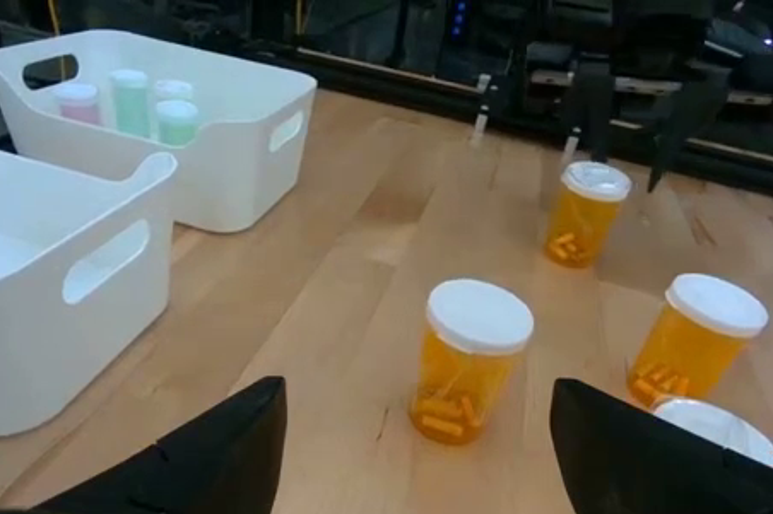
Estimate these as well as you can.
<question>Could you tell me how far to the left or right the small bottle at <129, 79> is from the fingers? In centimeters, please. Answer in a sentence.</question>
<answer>Relative to the jaws, the side-to-side position of the small bottle at <129, 79> is 19 cm left.</answer>
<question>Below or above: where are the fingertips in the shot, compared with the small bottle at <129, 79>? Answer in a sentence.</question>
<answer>The fingertips appear below the small bottle at <129, 79> in the shot.</answer>
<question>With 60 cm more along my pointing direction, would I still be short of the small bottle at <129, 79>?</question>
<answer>No</answer>
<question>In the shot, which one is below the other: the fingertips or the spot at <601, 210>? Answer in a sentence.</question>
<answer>The fingertips appear below the spot at <601, 210> in the shot.</answer>
